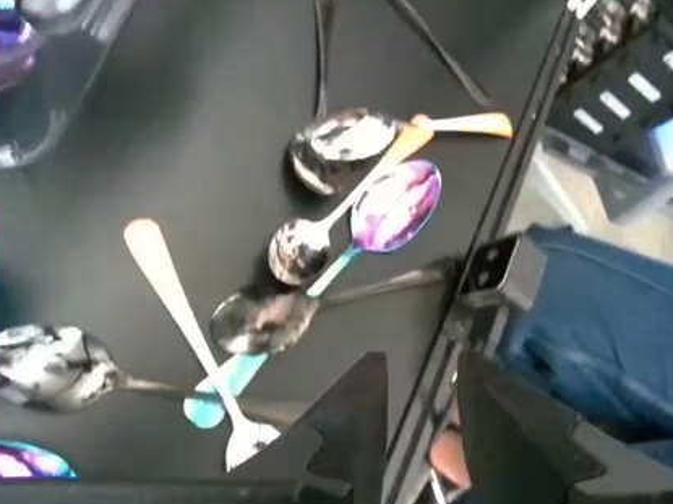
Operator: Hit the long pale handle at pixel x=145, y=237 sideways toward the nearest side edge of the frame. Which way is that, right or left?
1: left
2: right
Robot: 1
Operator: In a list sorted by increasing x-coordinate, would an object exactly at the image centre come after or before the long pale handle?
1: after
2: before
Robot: 1
